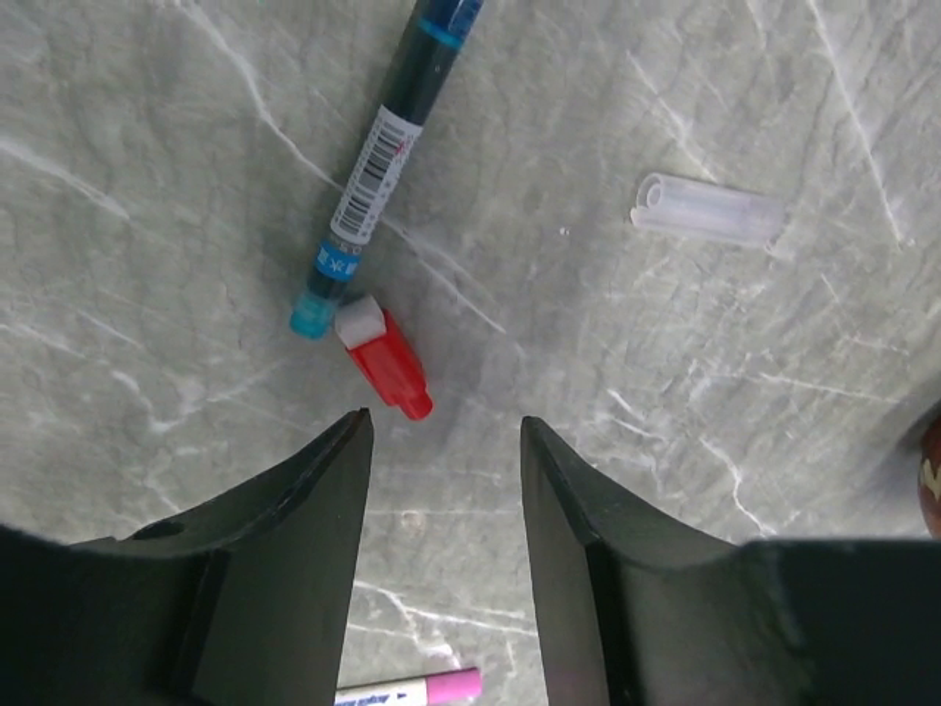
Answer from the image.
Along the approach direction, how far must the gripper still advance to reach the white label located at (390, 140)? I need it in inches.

Approximately 1.2in.

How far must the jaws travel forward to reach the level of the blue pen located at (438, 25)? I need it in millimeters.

Approximately 36mm.

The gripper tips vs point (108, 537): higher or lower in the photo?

Higher.

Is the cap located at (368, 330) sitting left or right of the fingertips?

Left.

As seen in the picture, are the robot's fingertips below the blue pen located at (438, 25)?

Yes.

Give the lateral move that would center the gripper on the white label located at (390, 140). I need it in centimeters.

Left 1.1cm.

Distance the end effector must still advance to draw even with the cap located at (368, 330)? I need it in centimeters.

Approximately 1.7cm.

